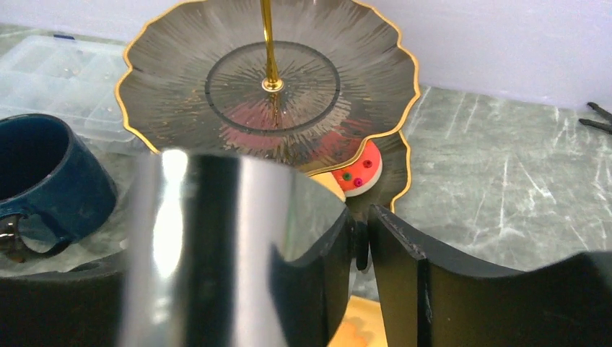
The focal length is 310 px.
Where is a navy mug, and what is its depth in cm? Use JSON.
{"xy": [58, 189], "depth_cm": 23.8}
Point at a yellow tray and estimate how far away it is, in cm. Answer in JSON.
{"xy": [360, 332], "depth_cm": 24.6}
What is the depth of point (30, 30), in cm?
48.0
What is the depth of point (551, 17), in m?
0.333
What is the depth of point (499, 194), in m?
0.325
